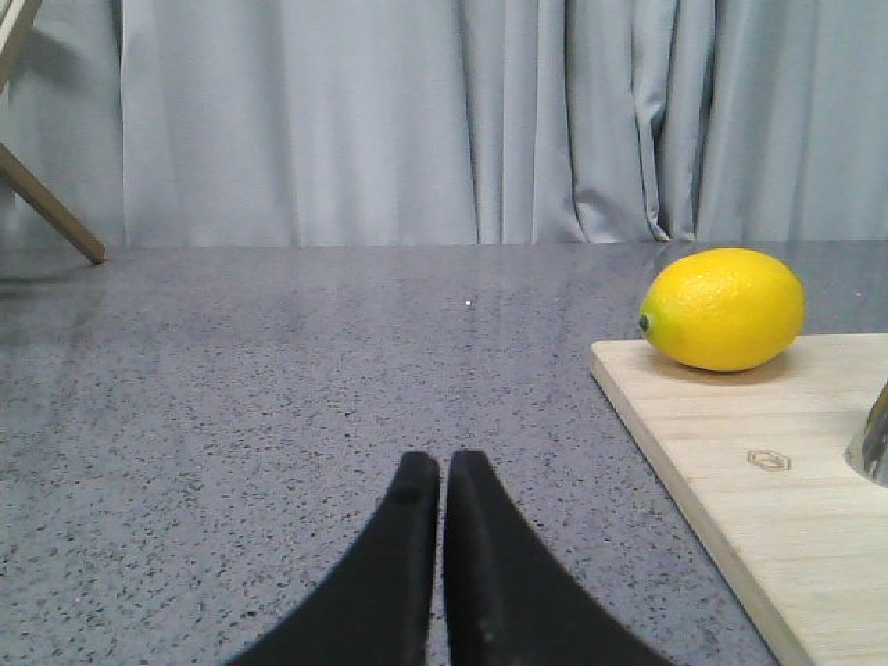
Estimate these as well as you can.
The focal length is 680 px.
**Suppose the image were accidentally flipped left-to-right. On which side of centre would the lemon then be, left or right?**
Left

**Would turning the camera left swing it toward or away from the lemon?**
Away from

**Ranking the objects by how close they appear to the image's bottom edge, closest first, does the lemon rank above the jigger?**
No

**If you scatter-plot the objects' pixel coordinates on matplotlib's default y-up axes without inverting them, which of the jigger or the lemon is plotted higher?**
The jigger

